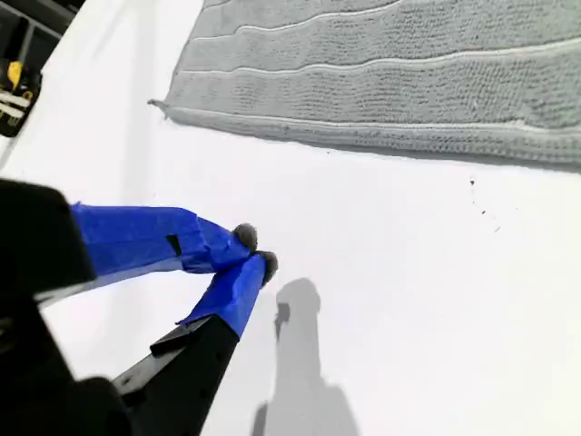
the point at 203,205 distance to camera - 21.7 cm
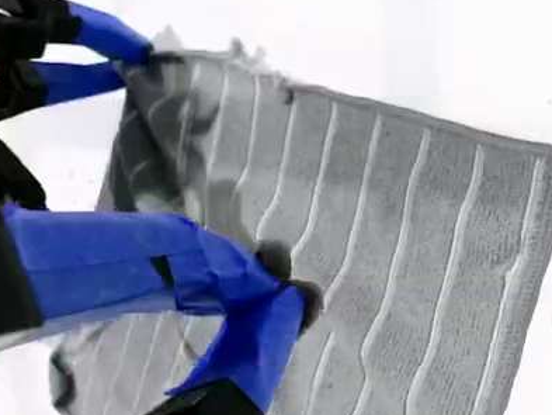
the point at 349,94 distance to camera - 24.6 cm
